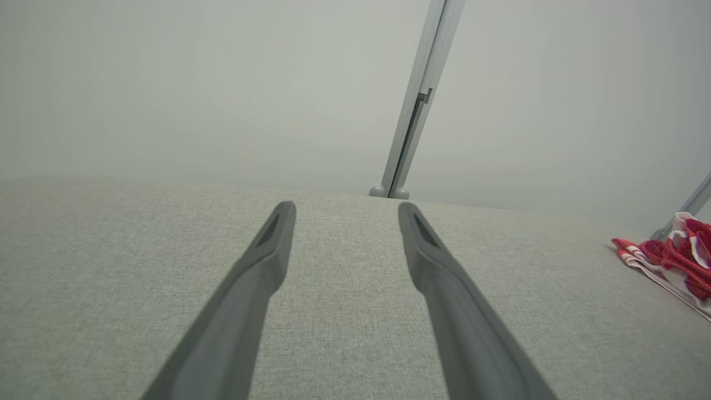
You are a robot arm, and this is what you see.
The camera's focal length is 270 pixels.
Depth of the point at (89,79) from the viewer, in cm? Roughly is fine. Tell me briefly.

The range from the camera to the point at (89,79) is 53 cm.

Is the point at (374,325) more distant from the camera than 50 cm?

no

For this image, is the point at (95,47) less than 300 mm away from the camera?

no

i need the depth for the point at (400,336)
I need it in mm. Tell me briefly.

From the viewpoint of this photo, the point at (400,336) is 210 mm away.

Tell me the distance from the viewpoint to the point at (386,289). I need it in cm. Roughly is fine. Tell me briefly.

The distance between the lens and the point at (386,289) is 25 cm.

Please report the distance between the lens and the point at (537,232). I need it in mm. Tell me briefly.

From the viewpoint of this photo, the point at (537,232) is 403 mm away.

